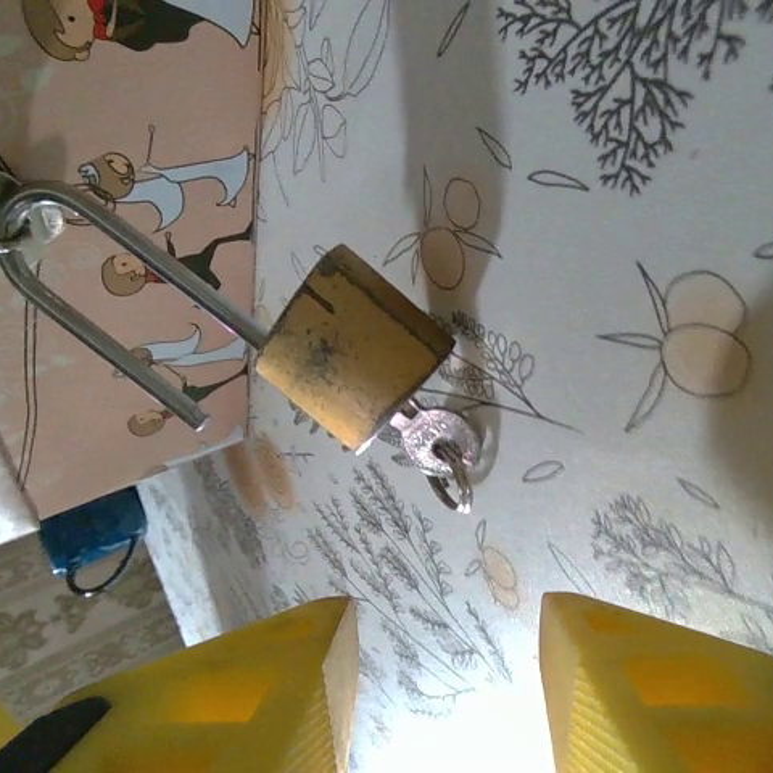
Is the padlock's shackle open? Yes, it's open.
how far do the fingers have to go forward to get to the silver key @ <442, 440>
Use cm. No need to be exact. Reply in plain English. The forward offset of the silver key @ <442, 440> from the gripper's fingertips along the gripper's axis is 4 centimetres.
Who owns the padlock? The photo doesn't show who owns it, so I can't tell.
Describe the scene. A brass padlock with a key in it is above a white surface printed with plants and fruit. A pink item with cartoon figures is on the left, and a blue object with a dark loop is below it. Two yellow gripper jaws show at the bottom.
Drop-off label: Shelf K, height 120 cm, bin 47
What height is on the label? The label gives a height of 120 cm.
